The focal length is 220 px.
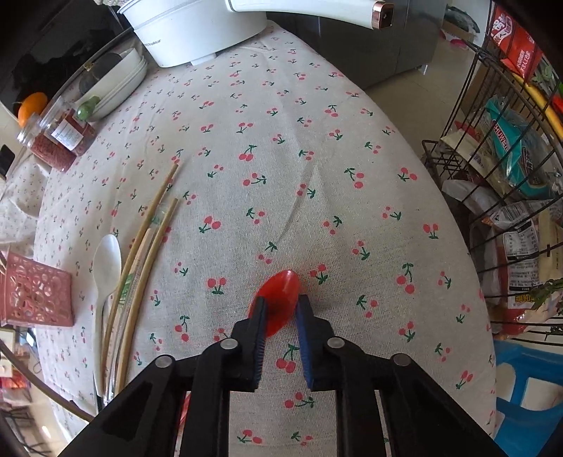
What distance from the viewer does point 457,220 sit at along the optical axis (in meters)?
0.22

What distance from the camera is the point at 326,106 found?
0.543 ft

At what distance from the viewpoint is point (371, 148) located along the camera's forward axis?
145mm

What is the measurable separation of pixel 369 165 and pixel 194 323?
6.49 inches

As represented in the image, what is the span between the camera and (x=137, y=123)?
8.20 inches

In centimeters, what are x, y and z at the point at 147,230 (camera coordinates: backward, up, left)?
(-15.3, 1.4, 11.1)

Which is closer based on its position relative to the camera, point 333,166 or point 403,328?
point 403,328

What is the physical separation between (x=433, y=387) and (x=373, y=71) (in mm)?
752

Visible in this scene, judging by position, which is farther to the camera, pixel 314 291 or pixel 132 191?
pixel 132 191

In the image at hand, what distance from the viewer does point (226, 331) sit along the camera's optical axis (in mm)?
127

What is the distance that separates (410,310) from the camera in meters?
0.11

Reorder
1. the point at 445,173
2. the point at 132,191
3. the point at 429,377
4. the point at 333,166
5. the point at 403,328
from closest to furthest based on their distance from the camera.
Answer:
the point at 429,377 → the point at 403,328 → the point at 333,166 → the point at 132,191 → the point at 445,173

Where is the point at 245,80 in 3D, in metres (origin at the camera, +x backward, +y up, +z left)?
(-0.195, 0.195, 0.044)

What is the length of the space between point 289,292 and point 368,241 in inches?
2.29

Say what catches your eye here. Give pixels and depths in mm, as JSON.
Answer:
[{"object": "white spoon", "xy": [106, 267], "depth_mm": 148}, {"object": "red spoon", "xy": [278, 292], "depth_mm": 114}]

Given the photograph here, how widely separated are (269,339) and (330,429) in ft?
0.24

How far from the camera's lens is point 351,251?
0.13 m

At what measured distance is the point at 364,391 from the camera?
0.05 m
